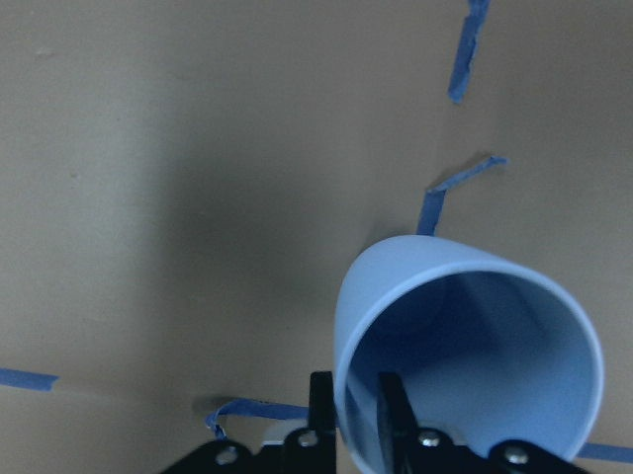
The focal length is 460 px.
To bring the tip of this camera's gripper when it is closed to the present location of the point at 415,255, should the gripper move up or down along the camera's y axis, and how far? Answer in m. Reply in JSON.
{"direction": "up", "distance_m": 0.051}

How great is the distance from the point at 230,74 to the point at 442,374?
0.168 metres

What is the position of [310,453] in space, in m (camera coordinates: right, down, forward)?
(-0.002, 0.051, 0.108)

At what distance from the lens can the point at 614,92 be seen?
0.217 meters

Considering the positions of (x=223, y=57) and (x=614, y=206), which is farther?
(x=614, y=206)

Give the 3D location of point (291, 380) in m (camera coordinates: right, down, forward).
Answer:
(-0.015, 0.077, 0.249)

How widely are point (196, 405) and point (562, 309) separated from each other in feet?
0.619

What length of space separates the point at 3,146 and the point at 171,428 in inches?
6.62

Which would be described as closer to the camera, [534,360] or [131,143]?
[534,360]

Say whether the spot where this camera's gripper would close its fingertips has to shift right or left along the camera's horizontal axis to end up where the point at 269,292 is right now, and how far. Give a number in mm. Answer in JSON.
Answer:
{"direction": "left", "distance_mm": 38}

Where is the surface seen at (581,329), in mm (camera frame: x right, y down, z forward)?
(92, 32, 162)

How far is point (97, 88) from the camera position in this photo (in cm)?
21.2

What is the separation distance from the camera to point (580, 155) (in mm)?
224

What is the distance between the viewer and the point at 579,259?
0.776ft

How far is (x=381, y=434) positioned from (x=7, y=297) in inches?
7.91

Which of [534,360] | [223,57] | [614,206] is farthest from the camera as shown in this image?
[614,206]

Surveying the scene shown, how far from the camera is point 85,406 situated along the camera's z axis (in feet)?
0.819

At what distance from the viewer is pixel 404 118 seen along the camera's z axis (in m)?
0.218

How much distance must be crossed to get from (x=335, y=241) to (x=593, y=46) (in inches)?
5.95

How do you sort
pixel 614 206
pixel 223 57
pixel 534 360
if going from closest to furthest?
1. pixel 534 360
2. pixel 223 57
3. pixel 614 206

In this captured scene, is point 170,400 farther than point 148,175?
Yes

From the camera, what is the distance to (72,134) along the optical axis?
8.53 inches

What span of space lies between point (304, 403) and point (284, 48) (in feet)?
0.600

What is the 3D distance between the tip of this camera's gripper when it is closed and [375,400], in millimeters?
28

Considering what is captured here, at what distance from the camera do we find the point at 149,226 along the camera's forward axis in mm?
228

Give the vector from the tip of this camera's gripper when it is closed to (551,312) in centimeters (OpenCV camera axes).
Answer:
(7.4, -3.0, 1.0)

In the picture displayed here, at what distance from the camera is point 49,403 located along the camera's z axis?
0.249m
